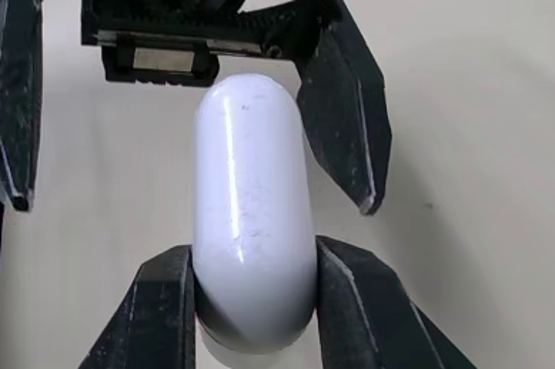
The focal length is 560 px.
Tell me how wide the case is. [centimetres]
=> Around 2.0 cm across.
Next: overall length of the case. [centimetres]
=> Maybe 5.4 cm.
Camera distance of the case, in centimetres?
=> Approximately 9.0 cm.
